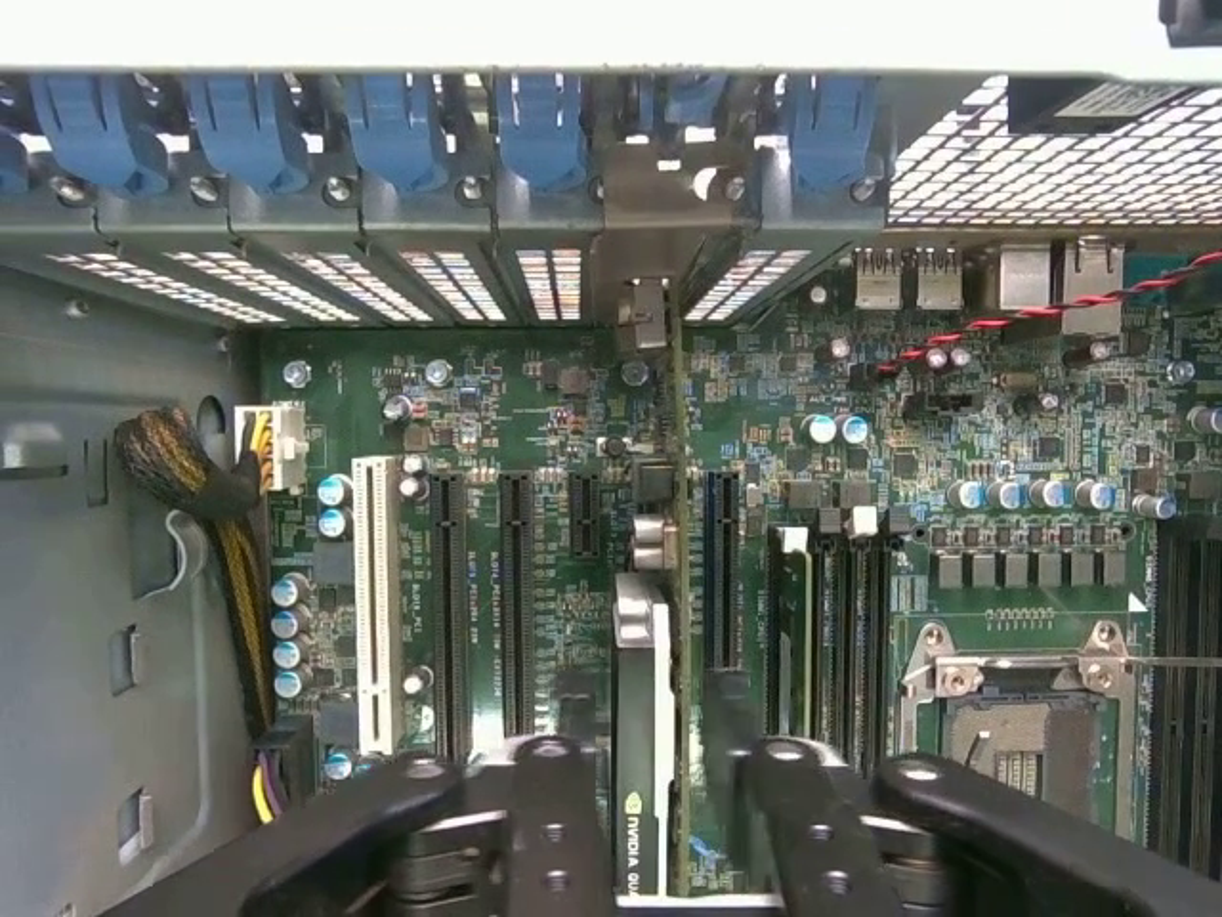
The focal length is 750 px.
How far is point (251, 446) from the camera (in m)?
0.191
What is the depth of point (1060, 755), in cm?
23.6
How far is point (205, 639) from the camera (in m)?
0.202
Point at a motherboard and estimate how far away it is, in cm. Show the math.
Position in the image: (923, 549)
Edge pixels: (278, 606), (1172, 556)
Size in the image = √((1172 - 278)² + (606 - 556)²) = 895 px
Real size ≈ 27.5 cm
Distance = focal length · real size / size in the image = 750 · 27.5 / 895 = 23.0 cm
